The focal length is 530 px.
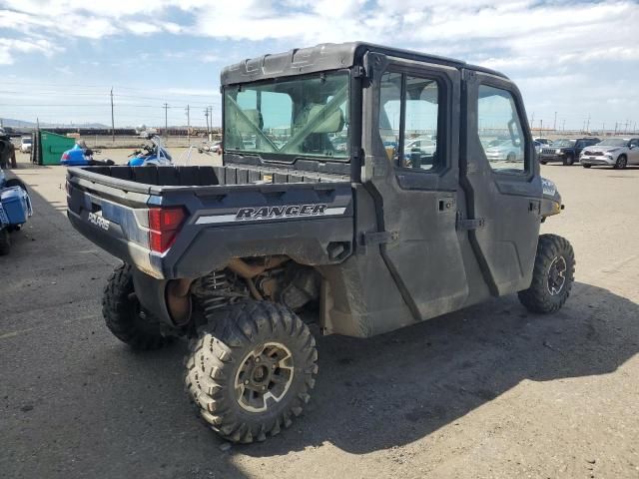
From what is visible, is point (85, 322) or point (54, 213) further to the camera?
point (54, 213)

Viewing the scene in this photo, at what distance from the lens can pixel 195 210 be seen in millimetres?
2758

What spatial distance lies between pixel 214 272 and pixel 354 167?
113 cm

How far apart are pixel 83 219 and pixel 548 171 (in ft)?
80.2

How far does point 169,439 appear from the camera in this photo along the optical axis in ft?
10.4

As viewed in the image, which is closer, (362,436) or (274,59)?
(362,436)

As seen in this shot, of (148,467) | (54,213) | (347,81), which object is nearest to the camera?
(148,467)

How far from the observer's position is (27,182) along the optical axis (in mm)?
16297

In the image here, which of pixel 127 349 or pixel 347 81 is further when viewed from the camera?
pixel 127 349

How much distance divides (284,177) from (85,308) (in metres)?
2.69

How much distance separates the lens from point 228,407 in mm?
3041

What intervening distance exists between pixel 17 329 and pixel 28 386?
120 centimetres

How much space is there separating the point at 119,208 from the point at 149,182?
1369 mm

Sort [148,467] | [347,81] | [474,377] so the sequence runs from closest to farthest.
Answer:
[148,467] → [347,81] → [474,377]

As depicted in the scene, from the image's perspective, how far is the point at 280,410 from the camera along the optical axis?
327cm

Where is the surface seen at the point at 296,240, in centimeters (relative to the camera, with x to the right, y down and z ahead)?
(-14, 1, 317)

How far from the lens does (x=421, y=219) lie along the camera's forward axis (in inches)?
149

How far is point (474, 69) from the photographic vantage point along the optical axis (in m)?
4.09

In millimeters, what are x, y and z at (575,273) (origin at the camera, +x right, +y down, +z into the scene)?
(3314, 446, 6910)

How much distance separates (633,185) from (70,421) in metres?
19.4

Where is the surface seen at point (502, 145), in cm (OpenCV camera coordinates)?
(154, -79, 448)

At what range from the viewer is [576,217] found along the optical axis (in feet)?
37.0

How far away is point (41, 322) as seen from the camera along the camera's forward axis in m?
4.89
